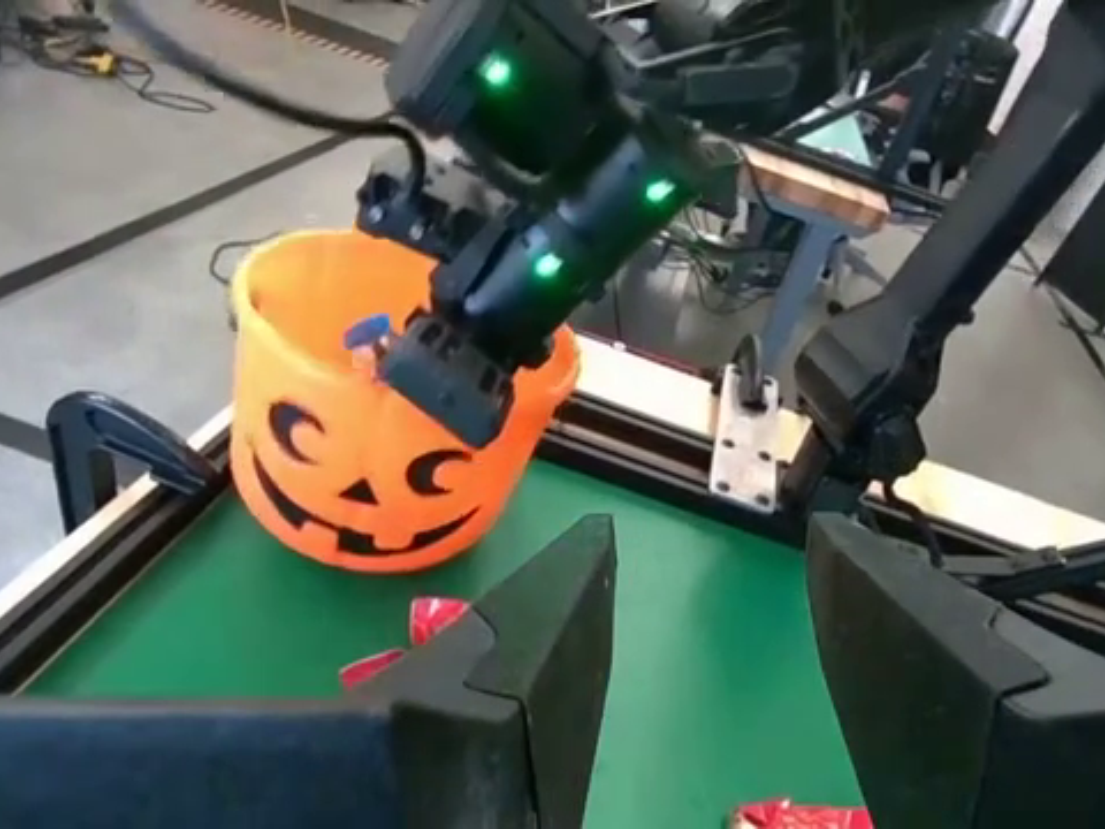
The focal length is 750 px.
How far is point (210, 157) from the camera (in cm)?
269.2
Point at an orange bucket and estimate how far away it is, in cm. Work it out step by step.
Pixel: (367, 487)
Edges: (238, 340), (516, 484)
Size in pixels = sqrt((516 - 238)**2 + (484 - 340)**2) = 313 px
Actual size ~ 14.7 cm
Depth = focal length * actual size / size in pixels = 750 * 14.7 / 313 = 35.2 cm
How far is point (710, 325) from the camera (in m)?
2.457
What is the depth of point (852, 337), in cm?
48.4
